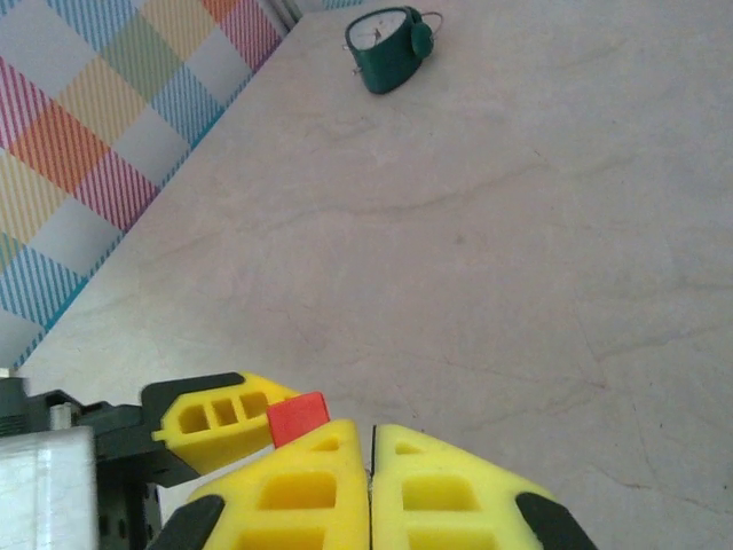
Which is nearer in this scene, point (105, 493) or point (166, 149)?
point (105, 493)

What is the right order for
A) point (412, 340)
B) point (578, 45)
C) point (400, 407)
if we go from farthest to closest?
point (578, 45) > point (412, 340) > point (400, 407)

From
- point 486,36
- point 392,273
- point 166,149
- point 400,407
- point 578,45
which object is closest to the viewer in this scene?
point 400,407

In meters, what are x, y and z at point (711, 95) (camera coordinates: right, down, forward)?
(0.257, -0.132, 0.327)

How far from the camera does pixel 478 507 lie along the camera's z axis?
2.45 inches

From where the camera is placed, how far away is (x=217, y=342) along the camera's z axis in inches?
17.20

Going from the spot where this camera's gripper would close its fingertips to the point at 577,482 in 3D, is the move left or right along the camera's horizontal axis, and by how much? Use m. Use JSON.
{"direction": "right", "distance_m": 0.117}

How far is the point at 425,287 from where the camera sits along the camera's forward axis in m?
0.358

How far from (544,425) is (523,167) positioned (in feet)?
0.688

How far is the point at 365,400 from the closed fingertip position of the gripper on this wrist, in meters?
0.243

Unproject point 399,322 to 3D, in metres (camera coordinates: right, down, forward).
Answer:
(0.030, 0.036, 0.351)

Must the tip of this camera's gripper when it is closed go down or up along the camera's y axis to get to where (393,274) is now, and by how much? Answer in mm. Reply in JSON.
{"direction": "up", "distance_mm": 37}

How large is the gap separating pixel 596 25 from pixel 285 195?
35.1cm

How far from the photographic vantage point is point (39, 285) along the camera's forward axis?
62.1cm

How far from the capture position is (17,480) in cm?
9.1

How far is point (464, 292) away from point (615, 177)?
0.458 ft

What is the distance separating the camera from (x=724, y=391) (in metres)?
0.235

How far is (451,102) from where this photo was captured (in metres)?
0.460

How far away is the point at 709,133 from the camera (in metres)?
0.312

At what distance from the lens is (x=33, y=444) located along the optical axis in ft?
0.314

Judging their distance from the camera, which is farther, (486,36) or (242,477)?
(486,36)

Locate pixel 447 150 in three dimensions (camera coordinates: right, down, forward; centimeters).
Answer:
(8.2, -11.9, 42.6)

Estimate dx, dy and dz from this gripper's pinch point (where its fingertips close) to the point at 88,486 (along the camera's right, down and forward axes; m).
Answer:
(-0.060, 0.010, 0.004)

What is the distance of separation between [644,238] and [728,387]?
4.08 inches

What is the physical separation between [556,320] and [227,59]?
0.684m

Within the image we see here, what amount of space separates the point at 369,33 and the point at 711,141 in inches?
14.22

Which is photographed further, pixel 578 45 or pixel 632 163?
pixel 578 45
